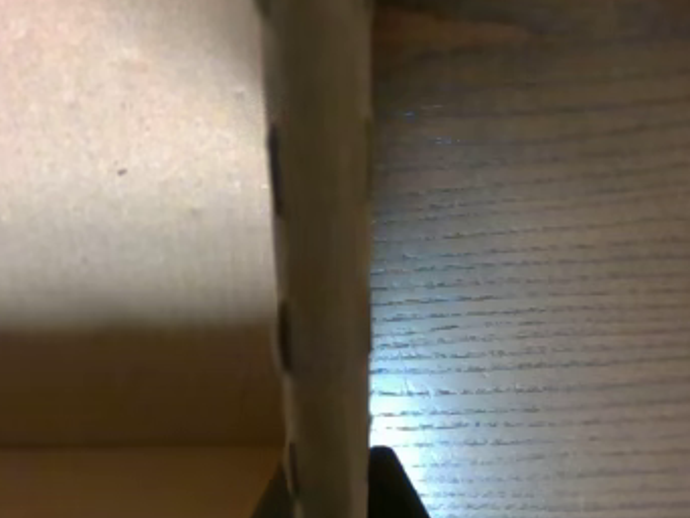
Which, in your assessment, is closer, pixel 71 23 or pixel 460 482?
pixel 71 23

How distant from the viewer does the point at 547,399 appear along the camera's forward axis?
0.528 feet

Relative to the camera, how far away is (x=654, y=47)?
13.3 cm

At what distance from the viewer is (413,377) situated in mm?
159

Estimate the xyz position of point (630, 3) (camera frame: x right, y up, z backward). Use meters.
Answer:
(0.057, 0.051, -0.130)

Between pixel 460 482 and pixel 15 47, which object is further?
pixel 460 482

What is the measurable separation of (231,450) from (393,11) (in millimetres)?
112

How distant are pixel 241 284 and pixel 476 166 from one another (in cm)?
5.9

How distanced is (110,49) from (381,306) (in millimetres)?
80

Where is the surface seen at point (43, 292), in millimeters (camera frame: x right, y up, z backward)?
(-71, -8, -154)

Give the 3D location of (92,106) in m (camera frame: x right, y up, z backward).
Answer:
(-0.053, 0.032, -0.138)

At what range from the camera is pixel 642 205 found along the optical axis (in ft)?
0.472

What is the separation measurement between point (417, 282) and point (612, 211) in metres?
0.046

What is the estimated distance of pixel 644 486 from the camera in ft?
0.555

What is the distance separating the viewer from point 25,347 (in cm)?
15.9

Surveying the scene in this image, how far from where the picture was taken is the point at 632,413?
162 mm

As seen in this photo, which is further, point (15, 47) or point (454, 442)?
point (454, 442)

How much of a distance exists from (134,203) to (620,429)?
12.9 centimetres

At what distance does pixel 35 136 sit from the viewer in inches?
5.55

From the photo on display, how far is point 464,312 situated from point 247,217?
0.054m

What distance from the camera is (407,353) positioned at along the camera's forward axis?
0.157 meters
